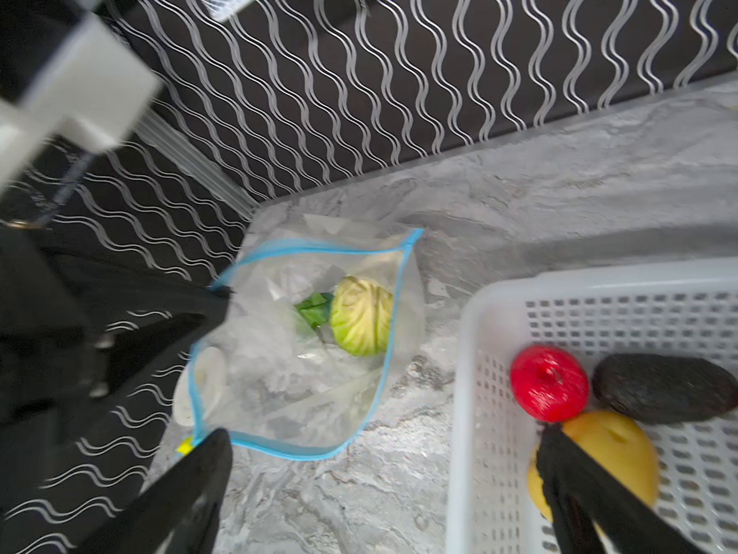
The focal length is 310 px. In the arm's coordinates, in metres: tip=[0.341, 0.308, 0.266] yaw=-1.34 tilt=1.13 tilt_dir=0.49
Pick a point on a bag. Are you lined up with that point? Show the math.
Bag: at (294, 383)
Where the gripper would land if it went straight down: (502, 474)
Offset right in the image ≈ -0.275 m
Offset up in the image ≈ 0.113 m
Image right, in the arm's axes = (cos(yaw), sin(yaw)) = (cos(-1.34), sin(-1.34)) = (0.229, -0.973)
Image up, in the arm's axes = (-sin(yaw), cos(yaw)) = (0.973, 0.229)
Move = offset right · image right + offset up · image up = -0.275 · (0.229, -0.973) + 0.113 · (0.973, 0.229) = (0.047, 0.293) m
Target = tip + move = (0.341, 0.308) + (0.047, 0.293) = (0.388, 0.601) m
Length of the move = √(0.047² + 0.293²) = 0.297 m
Lined up (within 0.02 m)? 0.297 ≥ 0.02, so no
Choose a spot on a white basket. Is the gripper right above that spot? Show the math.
White basket: at (466, 383)
Where the gripper would land if it went straight down: (502, 474)
Offset right in the image ≈ -0.007 m
Offset up in the image ≈ 0.054 m
Image right, in the arm's axes = (cos(yaw), sin(yaw)) = (cos(-1.34), sin(-1.34)) = (0.229, -0.973)
Image up, in the arm's axes = (-sin(yaw), cos(yaw)) = (0.973, 0.229)
Move = offset right · image right + offset up · image up = -0.007 · (0.229, -0.973) + 0.054 · (0.973, 0.229) = (0.051, 0.019) m
Target = tip + move = (0.341, 0.308) + (0.051, 0.019) = (0.392, 0.327) m
Length of the move = √(0.051² + 0.019²) = 0.054 m
Lined up (within 0.02 m)? 0.054 ≥ 0.02, so no
